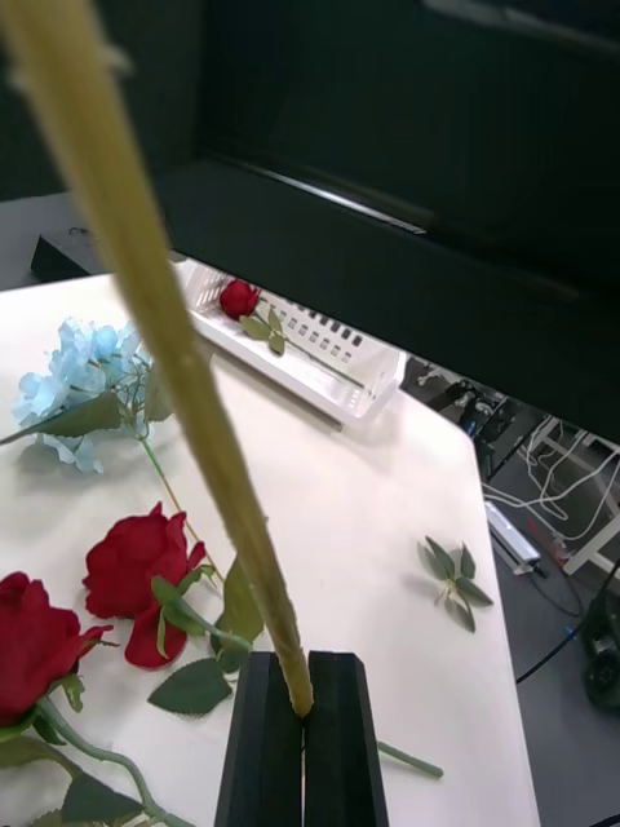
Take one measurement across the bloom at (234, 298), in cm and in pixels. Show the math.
Actual span ~ 5.9 cm
Endpoints: (223, 292), (254, 308)
Span in pixels = sqrt((254 - 223)**2 + (308 - 292)**2) = 35 px
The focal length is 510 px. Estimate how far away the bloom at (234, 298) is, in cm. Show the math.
Distance = focal length * actual span / span in pixels = 510 * 5.9 / 35 = 86.0 cm
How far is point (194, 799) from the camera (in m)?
0.288
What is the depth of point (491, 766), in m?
0.415
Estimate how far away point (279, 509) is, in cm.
55.0
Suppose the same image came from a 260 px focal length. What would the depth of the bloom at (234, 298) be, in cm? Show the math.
Distance = focal length * actual span / span in pixels = 260 * 5.9 / 35 = 43.8 cm
